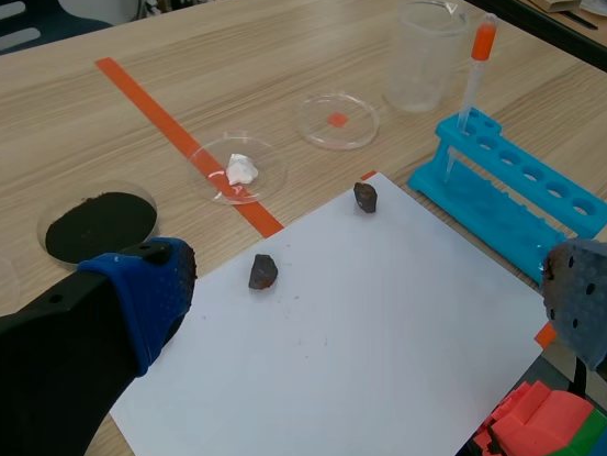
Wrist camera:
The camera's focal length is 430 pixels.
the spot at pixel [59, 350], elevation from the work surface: 211 mm
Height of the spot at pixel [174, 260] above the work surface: 193 mm
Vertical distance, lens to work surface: 281 mm
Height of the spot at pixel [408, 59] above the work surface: 58 mm
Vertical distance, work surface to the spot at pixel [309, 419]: 0 mm
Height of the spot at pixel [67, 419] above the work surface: 201 mm
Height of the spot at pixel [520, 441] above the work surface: 17 mm
